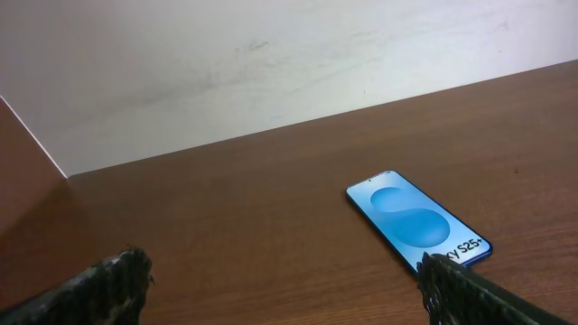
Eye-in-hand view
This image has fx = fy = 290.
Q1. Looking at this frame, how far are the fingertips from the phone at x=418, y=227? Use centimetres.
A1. I'd put it at 25.0 cm.

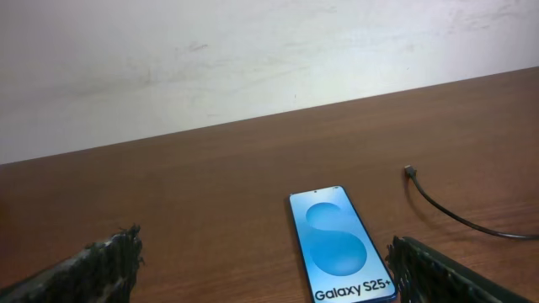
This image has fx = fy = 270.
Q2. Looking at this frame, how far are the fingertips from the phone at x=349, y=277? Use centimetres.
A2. I'd put it at 19.8 cm.

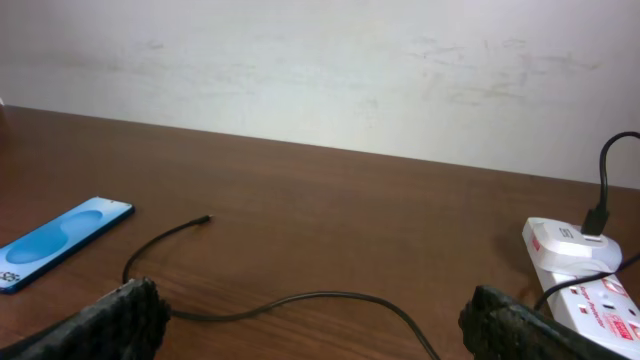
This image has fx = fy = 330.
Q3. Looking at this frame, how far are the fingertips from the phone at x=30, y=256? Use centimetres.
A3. I'd put it at 40.5 cm.

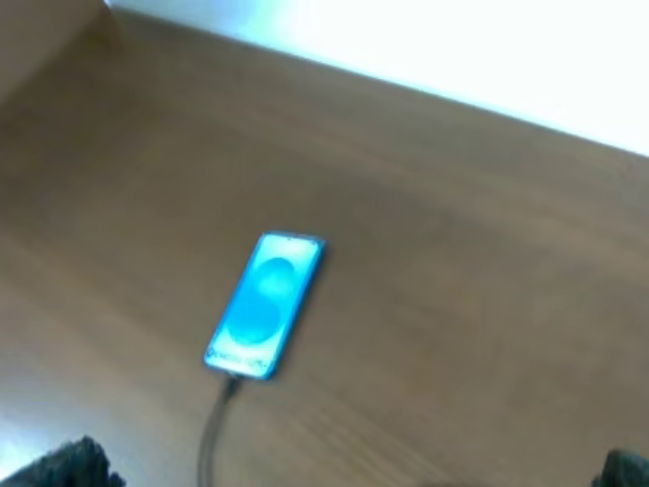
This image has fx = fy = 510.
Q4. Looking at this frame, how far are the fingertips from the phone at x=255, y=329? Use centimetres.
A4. I'd put it at 42.8 cm.

